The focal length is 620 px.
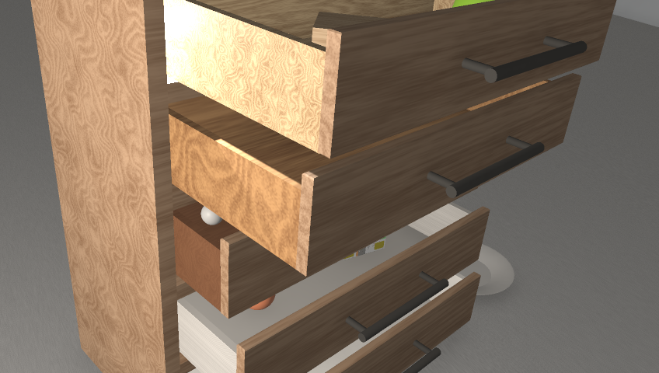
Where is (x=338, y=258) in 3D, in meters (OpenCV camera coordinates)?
(0.007, 0.057, 0.493)

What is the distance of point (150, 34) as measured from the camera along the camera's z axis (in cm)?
48.8

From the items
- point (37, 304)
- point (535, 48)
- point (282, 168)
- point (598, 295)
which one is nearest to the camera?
point (535, 48)

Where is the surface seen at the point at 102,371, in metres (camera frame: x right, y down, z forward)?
(-0.296, 0.240, 0.808)

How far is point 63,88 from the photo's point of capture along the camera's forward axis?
2.067 ft

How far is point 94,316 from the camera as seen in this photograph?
0.767m

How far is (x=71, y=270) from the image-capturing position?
780mm

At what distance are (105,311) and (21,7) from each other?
80.87 inches

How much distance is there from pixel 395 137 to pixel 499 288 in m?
0.424

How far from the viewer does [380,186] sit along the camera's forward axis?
496 mm

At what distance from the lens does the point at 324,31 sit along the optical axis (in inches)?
19.29

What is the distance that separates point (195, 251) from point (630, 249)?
36.30 inches

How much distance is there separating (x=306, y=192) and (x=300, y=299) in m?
0.362

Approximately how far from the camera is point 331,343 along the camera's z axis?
682 millimetres

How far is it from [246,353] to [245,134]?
235 millimetres

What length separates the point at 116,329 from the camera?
28.48 inches

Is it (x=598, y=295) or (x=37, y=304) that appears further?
(x=598, y=295)

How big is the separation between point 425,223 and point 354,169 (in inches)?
19.14

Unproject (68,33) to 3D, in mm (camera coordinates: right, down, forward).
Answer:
(-245, -144, 583)

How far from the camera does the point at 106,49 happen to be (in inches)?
21.21

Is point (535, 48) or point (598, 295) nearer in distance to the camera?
point (535, 48)

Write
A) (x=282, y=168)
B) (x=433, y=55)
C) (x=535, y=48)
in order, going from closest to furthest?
(x=433, y=55) → (x=535, y=48) → (x=282, y=168)

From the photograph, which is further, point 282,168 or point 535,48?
point 282,168
